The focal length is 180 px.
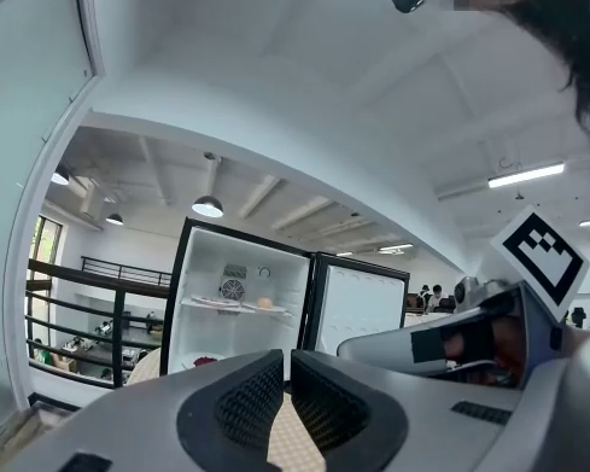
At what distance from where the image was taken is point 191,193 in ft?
14.870

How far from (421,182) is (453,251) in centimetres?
208.0

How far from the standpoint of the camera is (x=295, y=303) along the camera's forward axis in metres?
0.594

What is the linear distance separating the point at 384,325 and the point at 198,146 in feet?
5.848

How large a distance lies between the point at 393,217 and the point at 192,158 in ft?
12.855

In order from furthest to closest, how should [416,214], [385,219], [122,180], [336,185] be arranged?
[122,180] → [416,214] → [385,219] → [336,185]

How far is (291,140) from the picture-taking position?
5.723 feet

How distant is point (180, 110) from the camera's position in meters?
1.220

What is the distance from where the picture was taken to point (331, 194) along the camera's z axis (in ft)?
6.642

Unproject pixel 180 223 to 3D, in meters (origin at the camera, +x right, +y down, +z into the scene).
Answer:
(-3.608, -0.452, 5.179)

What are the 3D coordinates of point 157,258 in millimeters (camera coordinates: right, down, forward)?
(-4453, 650, 4980)

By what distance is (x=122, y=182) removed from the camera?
367.5 cm

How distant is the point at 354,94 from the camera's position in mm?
2151

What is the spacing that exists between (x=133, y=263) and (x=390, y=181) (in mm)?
6986

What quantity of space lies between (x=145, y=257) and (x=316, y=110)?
20.012 ft

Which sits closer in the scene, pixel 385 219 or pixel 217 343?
pixel 217 343

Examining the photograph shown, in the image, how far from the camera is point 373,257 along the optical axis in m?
5.953

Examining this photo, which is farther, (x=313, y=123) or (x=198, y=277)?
(x=313, y=123)

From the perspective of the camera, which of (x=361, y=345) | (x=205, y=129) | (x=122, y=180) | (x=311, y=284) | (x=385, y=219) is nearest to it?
(x=361, y=345)

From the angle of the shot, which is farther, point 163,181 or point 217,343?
point 163,181

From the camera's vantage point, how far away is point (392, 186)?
2.614 metres

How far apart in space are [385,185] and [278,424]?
9.321 ft

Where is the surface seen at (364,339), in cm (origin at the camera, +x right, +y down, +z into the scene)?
(5.0, 7.2, 11.2)
